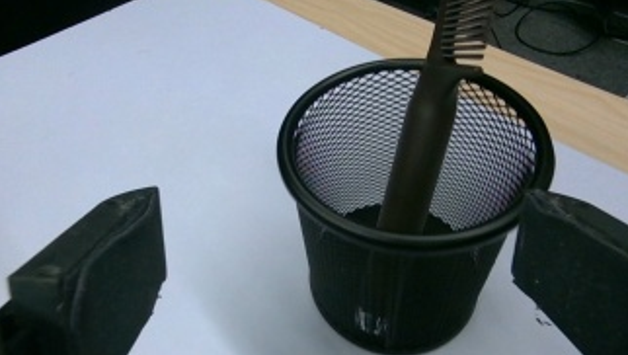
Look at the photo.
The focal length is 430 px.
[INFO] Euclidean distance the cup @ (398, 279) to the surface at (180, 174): 185 mm.
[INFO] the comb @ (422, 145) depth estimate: 150 mm.
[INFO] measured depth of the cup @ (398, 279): 141 mm.
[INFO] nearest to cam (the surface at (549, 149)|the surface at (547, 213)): The surface at (547, 213).
